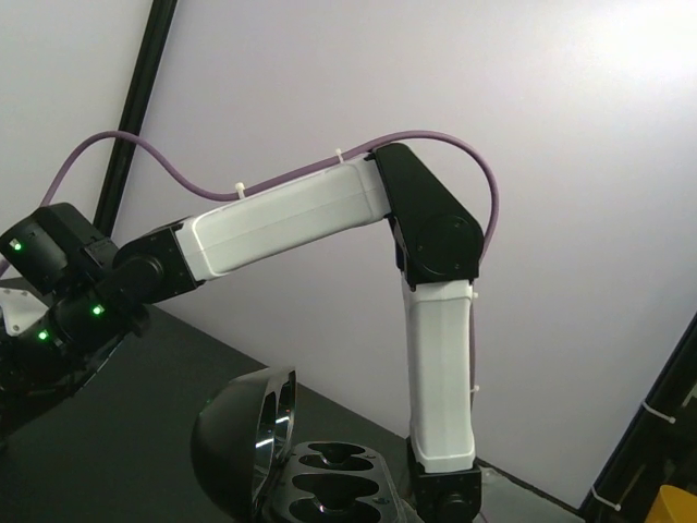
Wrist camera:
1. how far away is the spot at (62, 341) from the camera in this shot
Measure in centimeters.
The distance from the camera to the spot at (62, 341) comes out to 40.6 centimeters.
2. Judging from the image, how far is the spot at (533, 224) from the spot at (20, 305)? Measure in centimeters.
The estimated distance from the spot at (20, 305) to the spot at (533, 224) is 66.8 centimeters.
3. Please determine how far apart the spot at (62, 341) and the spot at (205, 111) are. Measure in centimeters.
The spot at (205, 111) lies at a distance from the spot at (62, 341) of about 56.5 centimeters.
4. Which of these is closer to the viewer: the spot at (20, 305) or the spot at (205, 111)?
Checking the spot at (20, 305) against the spot at (205, 111), the one with less depth is the spot at (20, 305).
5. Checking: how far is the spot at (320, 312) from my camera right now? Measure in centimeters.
Relative to the camera, the spot at (320, 312) sits at a depth of 82.0 centimeters.
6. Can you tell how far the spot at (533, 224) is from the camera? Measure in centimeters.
The spot at (533, 224) appears at a camera distance of 72.9 centimeters.
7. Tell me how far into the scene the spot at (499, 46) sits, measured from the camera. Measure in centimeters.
From the lens, the spot at (499, 46) is about 71.6 centimeters away.
